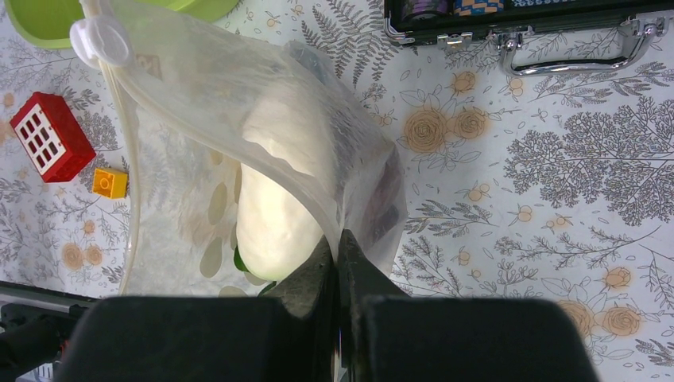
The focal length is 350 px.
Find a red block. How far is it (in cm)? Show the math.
Pixel: (45, 125)
Edges: (26, 151), (76, 122)
Apparent size = sqrt((76 - 26)^2 + (151 - 122)^2) = 58 px
True size: about 7.0 cm
Distance from the camera = focal length * true size / apparent size = 350 * 7.0 / 58 = 42.2 cm
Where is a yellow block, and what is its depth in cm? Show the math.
Pixel: (110, 179)
Edges: (107, 197), (112, 168)
Apparent size = sqrt((112 - 107)^2 + (197 - 168)^2) = 29 px
True size: about 3.8 cm
Distance from the camera = focal length * true size / apparent size = 350 * 3.8 / 29 = 45.9 cm
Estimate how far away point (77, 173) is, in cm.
46.0
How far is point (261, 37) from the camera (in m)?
0.370
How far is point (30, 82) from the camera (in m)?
0.469
